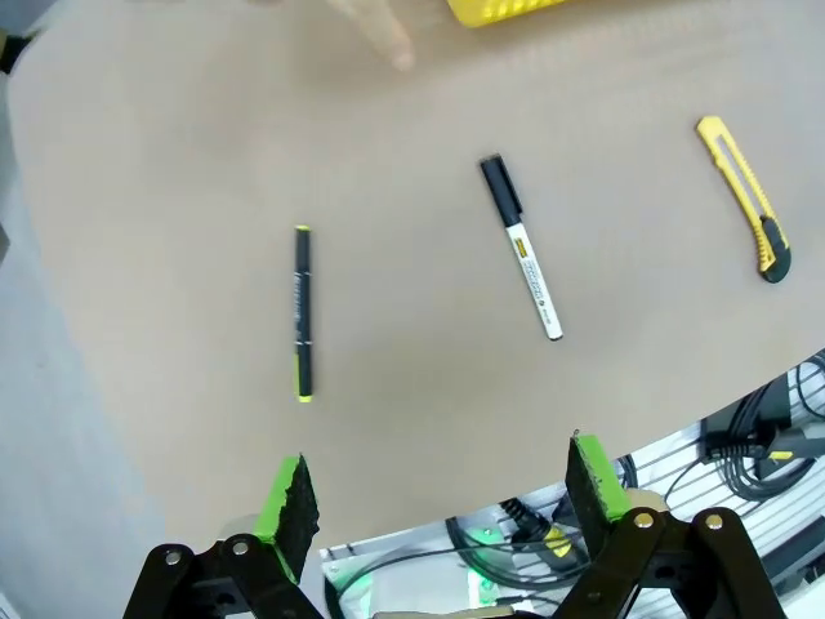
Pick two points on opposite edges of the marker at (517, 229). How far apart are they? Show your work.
True size ≈ 13.7 cm
Endpoints: (489, 157), (560, 337)
Size in the image = √((560 - 489)² + (337 - 157)²) = 193 px
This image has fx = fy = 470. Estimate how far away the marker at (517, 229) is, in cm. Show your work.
Distance = focal length · true size / size in the image = 470 · 13.7 / 193 = 33.4 cm
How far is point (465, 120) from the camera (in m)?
0.30
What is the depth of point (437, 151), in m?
0.31
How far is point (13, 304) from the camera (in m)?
1.23
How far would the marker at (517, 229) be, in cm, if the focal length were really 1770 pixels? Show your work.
Distance = focal length · true size / size in the image = 1770 · 13.7 / 193 = 125.6 cm
